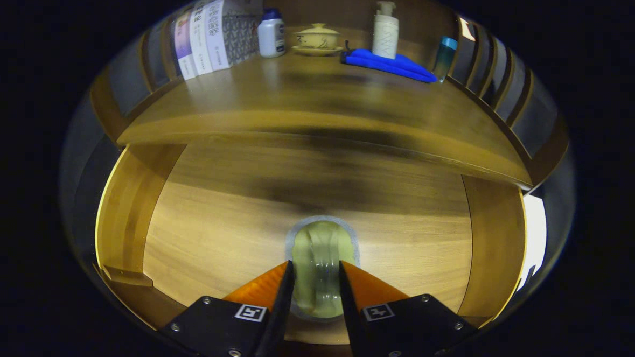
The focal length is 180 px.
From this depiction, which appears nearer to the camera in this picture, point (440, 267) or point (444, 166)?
point (444, 166)

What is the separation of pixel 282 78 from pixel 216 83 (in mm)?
89

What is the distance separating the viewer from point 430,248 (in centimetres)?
16.9

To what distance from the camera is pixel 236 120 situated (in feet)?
0.374

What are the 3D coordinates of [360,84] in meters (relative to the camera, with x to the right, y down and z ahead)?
(0.043, -0.109, 0.150)

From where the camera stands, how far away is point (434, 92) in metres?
0.168

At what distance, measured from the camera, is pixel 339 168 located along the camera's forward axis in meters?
0.228

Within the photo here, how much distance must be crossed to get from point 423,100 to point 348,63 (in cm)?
12.0

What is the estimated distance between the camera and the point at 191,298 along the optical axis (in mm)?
124

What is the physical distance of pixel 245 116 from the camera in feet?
0.382

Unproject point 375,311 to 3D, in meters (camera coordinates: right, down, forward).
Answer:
(0.028, 0.071, 0.056)

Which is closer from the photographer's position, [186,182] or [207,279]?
[207,279]

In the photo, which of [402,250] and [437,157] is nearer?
[437,157]

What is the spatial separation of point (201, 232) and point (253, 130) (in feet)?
0.545

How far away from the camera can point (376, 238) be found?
17.9cm

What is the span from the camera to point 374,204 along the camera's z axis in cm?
20.1

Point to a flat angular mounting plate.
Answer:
(218, 328)

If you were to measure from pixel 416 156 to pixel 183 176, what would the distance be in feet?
0.968
